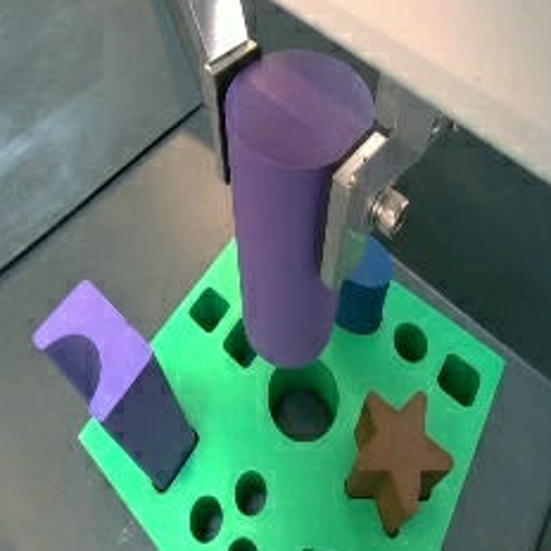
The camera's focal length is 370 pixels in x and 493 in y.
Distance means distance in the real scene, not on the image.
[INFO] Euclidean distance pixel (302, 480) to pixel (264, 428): 0.038 metres
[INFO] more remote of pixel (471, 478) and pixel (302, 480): pixel (471, 478)
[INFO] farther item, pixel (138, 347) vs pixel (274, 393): pixel (274, 393)
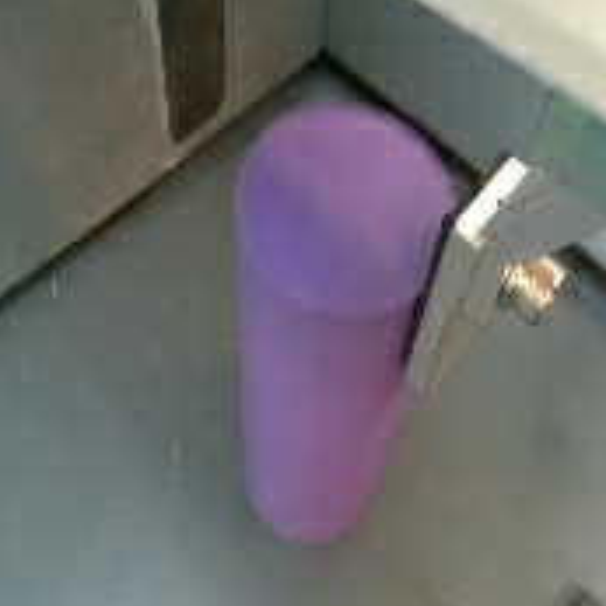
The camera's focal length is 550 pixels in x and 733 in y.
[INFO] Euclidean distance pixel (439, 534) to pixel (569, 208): 0.120 metres
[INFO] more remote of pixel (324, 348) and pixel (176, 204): pixel (176, 204)
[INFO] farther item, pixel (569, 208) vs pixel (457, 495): pixel (457, 495)
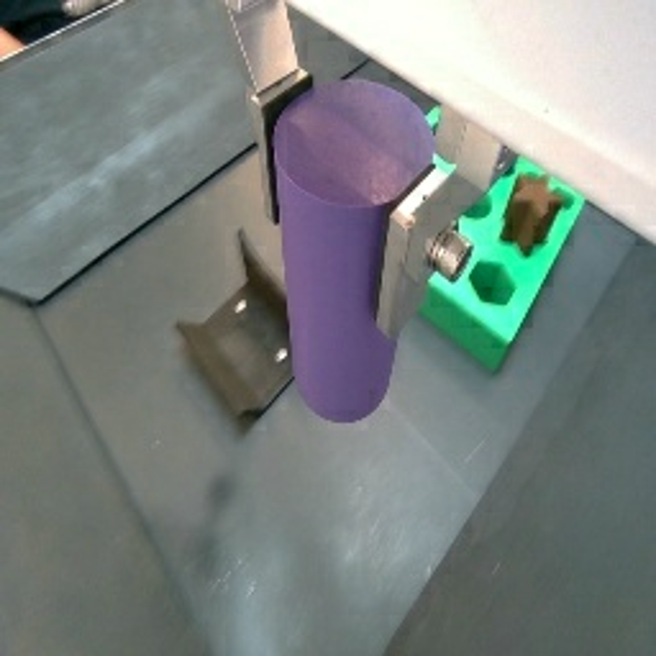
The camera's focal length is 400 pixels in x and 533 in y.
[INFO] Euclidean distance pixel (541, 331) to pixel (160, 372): 0.456 metres
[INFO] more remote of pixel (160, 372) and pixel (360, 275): pixel (160, 372)
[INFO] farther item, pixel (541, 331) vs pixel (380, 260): pixel (541, 331)
